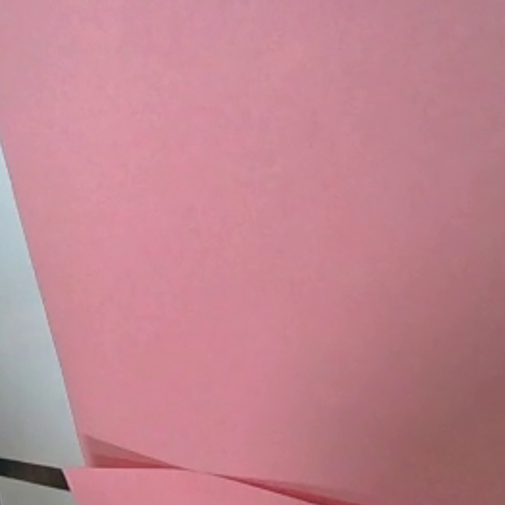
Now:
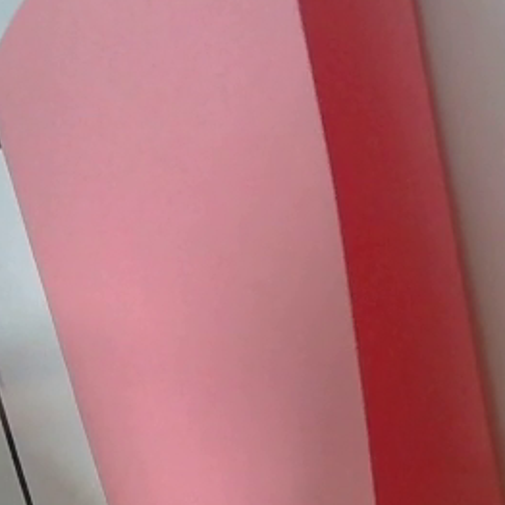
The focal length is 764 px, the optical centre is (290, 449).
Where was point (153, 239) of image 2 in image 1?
out of view
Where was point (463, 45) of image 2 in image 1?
out of view
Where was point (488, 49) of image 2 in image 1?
out of view
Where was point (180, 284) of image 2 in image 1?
out of view
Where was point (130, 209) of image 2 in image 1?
out of view
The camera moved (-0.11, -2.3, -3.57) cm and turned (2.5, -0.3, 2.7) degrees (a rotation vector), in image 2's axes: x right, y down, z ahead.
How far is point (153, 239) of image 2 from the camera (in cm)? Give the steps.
Match in image 1: out of view, so can't triangulate
Depth ≈ 10.4 cm
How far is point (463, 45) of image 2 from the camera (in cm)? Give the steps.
Match in image 1: out of view, so can't triangulate
Depth ≈ 7.5 cm
